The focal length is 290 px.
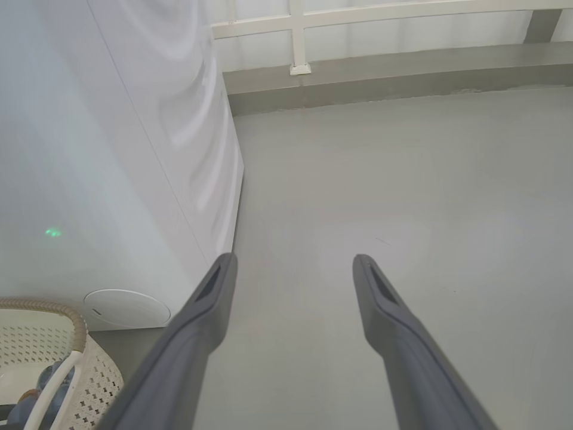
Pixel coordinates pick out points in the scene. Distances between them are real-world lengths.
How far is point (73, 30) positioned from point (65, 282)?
0.283m

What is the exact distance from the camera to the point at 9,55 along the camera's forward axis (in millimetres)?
186

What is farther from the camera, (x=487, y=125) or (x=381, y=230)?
(x=487, y=125)

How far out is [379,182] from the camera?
0.679 meters

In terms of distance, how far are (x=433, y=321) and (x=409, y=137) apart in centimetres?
54.5

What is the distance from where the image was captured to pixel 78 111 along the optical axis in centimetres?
21.1

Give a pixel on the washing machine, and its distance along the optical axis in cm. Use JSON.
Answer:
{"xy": [54, 149], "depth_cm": 23.0}

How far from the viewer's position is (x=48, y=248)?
0.305 meters

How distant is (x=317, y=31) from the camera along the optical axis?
44.35 inches

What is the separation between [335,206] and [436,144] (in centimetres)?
35.7

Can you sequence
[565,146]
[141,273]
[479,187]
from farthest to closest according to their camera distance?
[565,146] → [479,187] → [141,273]

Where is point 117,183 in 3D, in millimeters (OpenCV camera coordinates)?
(-145, -27, 251)

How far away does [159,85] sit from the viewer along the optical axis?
12.48 inches

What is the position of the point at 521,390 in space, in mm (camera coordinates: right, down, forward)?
(296, 220, 341)

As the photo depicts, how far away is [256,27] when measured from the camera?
991 millimetres

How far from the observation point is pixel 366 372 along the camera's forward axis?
37.9 cm

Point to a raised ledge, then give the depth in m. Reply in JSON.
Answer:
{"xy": [441, 65], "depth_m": 1.000}

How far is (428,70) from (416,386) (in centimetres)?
112.6

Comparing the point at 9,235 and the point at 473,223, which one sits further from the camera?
the point at 473,223
